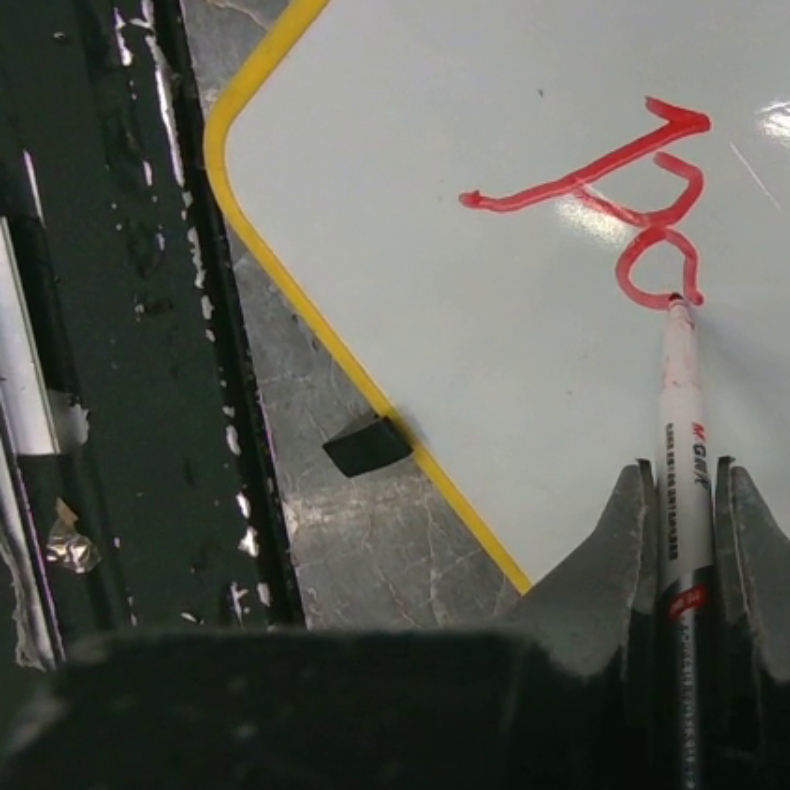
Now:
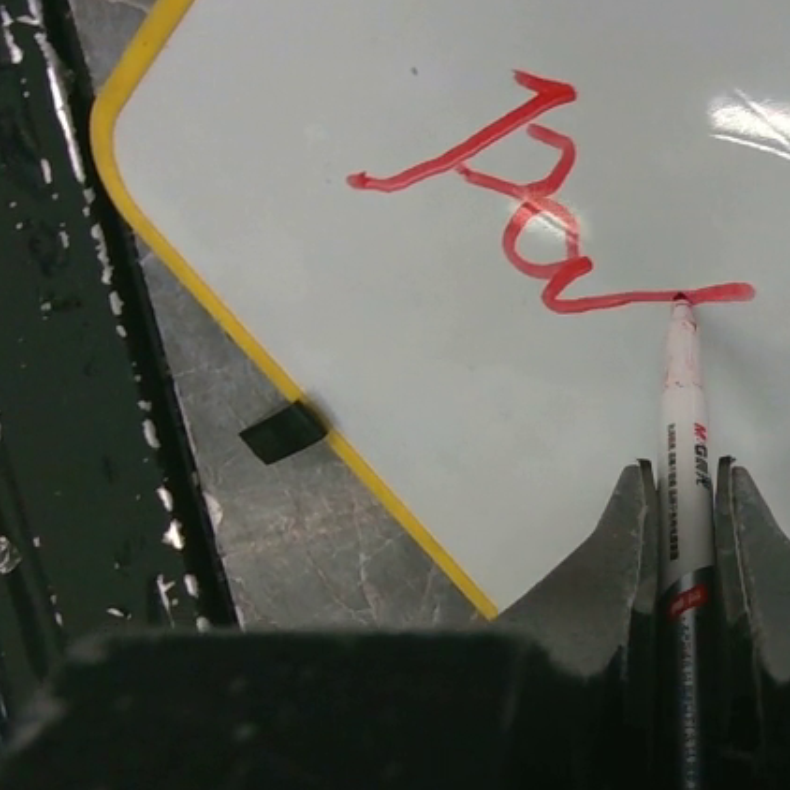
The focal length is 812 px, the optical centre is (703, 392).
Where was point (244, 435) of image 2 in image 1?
[327, 447]
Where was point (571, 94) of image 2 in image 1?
[706, 124]
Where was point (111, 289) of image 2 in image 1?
[203, 293]
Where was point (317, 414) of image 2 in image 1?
[405, 431]
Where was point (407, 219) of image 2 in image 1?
[517, 242]
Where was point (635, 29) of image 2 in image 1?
[781, 61]
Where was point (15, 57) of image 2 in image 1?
[125, 59]
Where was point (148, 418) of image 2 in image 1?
[231, 424]
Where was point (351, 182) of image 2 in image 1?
[463, 200]
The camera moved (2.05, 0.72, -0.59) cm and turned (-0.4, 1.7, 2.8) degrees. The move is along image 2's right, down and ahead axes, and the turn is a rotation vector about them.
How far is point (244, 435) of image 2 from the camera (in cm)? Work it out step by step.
In image 1: (327, 447)
Lens distortion: small
With the camera's turn undone = (327, 447) rotated by (0.4, -1.7, -2.8) degrees = (301, 461)
Disparity in x = 301 - 244 = 57 px
Pixels from centre = 301 - 703 = -402 px
Depth = (focal length * move right - pixels from centre * move ahead) / disparity = (812 * 2.05 - (-402) * (-0.59)) / 57 = (1664.6 - 237.18) / 57 = 1427.42 / 57 = 25.0 cm
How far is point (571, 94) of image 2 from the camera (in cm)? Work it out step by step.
In image 1: (706, 124)
Lens distortion: small
With the camera's turn undone = (706, 124) rotated by (0.4, -1.7, -2.8) degrees = (669, 118)
Disparity in x = 669 - 571 = 98 px
Pixels from centre = 669 - 703 = -34 px
Depth = (focal length * move right - pixels from centre * move ahead) / disparity = (812 * 2.05 - (-34) * (-0.59)) / 98 = (1664.6 - 20.06) / 98 = 1644.54 / 98 = 16.8 cm
